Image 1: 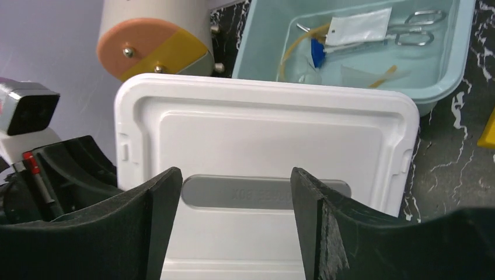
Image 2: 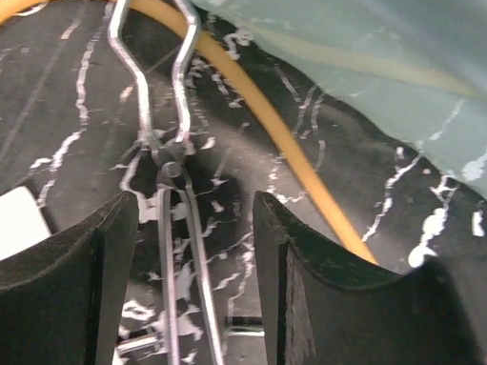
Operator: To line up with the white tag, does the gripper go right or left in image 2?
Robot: left
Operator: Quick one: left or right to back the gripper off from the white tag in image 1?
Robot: left
